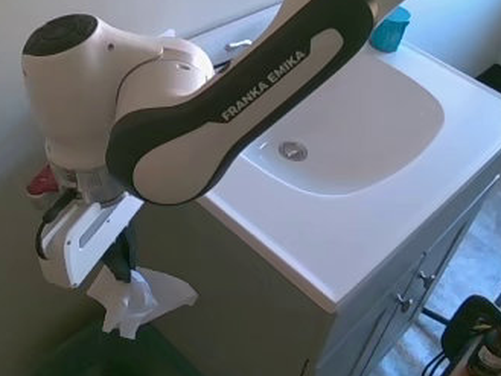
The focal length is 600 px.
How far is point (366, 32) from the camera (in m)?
0.474
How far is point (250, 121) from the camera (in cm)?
49.1
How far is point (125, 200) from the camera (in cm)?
68.7
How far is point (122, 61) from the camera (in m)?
0.549
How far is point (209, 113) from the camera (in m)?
0.478
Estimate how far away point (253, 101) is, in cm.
48.0
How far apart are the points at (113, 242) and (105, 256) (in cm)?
3.4
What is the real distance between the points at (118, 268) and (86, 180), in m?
0.178
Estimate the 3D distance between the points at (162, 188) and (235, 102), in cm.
9.5
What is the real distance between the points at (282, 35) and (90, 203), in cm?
28.9
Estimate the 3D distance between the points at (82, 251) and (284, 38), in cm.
32.5
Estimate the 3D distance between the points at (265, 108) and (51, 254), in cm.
27.9
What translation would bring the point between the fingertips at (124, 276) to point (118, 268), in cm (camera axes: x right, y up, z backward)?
-0.1, 1.5, 3.0
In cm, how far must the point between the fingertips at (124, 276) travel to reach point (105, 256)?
5.6
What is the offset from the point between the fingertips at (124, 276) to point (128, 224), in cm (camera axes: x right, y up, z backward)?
1.5, 7.1, 4.6
